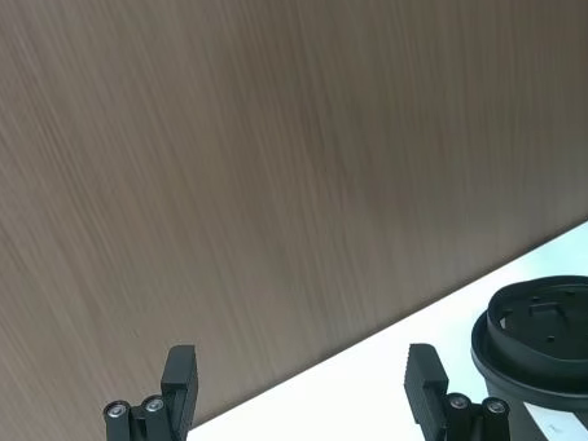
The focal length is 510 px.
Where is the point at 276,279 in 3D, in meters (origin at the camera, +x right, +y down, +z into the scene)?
(-0.014, 0.047, 0.398)

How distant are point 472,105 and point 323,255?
0.597 ft

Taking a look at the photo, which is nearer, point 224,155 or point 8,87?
point 8,87

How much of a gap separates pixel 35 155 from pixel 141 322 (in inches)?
5.21

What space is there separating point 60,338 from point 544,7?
18.46 inches

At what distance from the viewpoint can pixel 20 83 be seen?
29.2cm

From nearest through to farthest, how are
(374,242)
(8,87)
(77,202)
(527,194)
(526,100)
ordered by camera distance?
(8,87) → (77,202) → (374,242) → (526,100) → (527,194)

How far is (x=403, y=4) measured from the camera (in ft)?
1.282

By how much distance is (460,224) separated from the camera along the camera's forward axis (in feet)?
1.542

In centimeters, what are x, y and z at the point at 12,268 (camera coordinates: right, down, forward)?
(-17.6, 3.0, 31.2)

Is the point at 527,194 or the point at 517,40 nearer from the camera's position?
the point at 517,40

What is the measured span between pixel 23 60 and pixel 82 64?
3.1 cm

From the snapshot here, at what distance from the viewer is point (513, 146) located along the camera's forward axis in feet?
1.560

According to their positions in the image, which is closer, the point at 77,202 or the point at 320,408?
the point at 77,202

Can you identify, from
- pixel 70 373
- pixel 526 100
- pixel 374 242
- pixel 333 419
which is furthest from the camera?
pixel 526 100

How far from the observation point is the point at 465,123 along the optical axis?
1.458ft

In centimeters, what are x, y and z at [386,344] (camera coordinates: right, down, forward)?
(8.0, 10.7, 43.3)

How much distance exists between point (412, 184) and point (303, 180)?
0.103m

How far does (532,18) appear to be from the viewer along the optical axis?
449mm

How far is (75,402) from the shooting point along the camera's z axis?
0.349 metres

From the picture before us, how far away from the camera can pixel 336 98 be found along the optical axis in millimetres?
385

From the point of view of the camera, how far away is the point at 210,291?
1.233 ft

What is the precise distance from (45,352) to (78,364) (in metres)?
0.023
